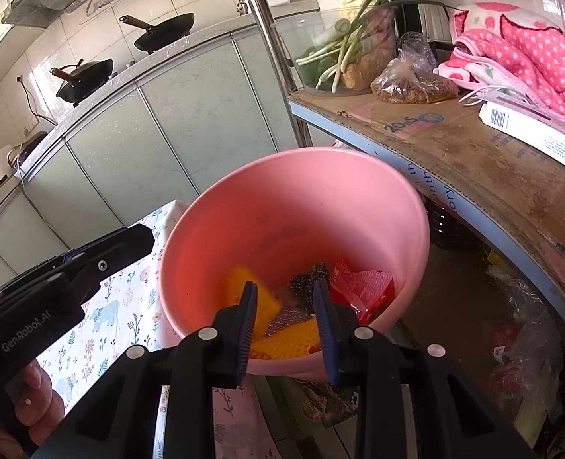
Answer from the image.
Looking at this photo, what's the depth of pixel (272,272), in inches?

13 in

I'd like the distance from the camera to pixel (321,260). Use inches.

13 in

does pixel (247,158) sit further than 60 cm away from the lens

Yes

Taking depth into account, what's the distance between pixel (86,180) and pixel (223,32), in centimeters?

82 cm

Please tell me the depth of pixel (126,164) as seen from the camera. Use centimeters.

83 cm

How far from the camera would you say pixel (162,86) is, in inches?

28 in

